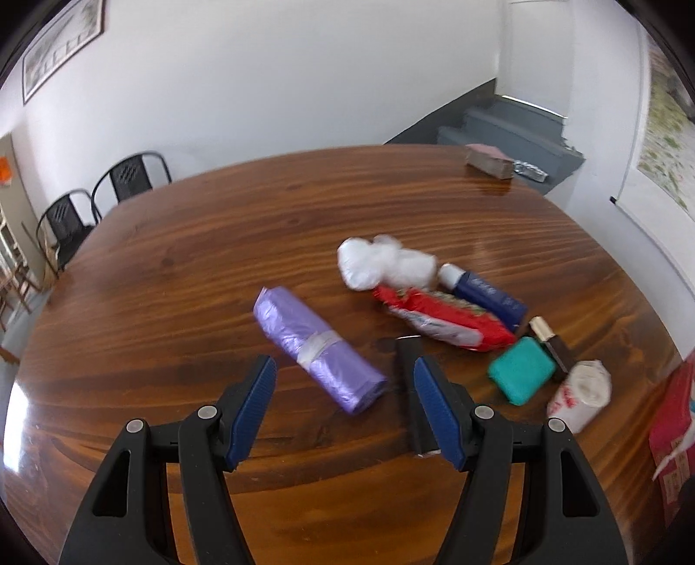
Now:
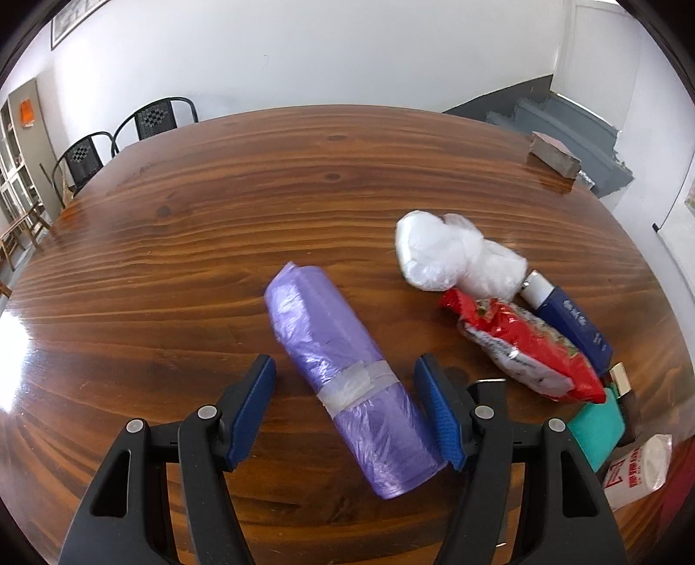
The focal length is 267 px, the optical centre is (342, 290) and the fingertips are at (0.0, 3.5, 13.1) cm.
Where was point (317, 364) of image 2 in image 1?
[292, 341]
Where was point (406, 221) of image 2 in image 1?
[343, 247]
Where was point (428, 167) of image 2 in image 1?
[370, 199]
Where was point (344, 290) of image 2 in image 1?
[307, 300]
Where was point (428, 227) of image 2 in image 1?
[358, 248]
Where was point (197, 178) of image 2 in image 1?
[187, 233]
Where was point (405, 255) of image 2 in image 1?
[344, 270]
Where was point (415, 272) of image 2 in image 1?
[353, 279]
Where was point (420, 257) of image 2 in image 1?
[353, 268]
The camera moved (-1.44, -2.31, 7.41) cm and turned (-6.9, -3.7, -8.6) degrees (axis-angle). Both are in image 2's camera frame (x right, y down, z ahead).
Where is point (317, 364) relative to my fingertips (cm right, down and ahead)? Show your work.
In image 1: (292, 341)
Lens distortion: small
Without the rotation = (292, 341) rotated by (6.9, 3.7, 8.6) degrees = (306, 301)
Shift in y = 301 − 364 = -63 px
Pixels from centre = 301 − 290 = 11 px
Depth = (focal length × move down − pixels from centre × move ahead) ÷ shift = (267 × (-2.31) − 11 × 7.41) ÷ (-63) = (-616.77 − 81.51) ÷ (-63) = -698.28 ÷ (-63) = 11.1 cm
Right of the camera = (x − centre x) × depth ÷ focal length = (317 − 342) × 11.1 ÷ 267 = -1.0 cm
Down from the camera = (y − centre y) × depth ÷ focal length = (364 − 290) × 11.1 ÷ 267 = 3.1 cm
Offset = (right, down, depth) − fingertips = (-1.0, 3.1, 11.1) − (0.0, 3.5, 13.1) = (-1.0, -0.4, -2.0) cm
Would the fingertips close on that exact spot? yes
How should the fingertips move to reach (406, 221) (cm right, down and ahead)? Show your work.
In image 1: (343, 247)
Lens distortion: too large to triangulate
Depth by eye ≈ 14.7 cm
Right of the camera = (x − centre x) × depth ÷ focal length = (406 − 342) × 14.7 ÷ 267 = 3.5 cm
Down from the camera = (y − centre y) × depth ÷ focal length = (221 − 290) × 14.7 ÷ 267 = -3.8 cm
Offset = (right, down, depth) − fingertips = (3.5, -3.8, 14.7) − (0.0, 3.5, 13.1) = (3.5, -7.3, 1.6) cm
Would the fingertips close on that exact spot? no
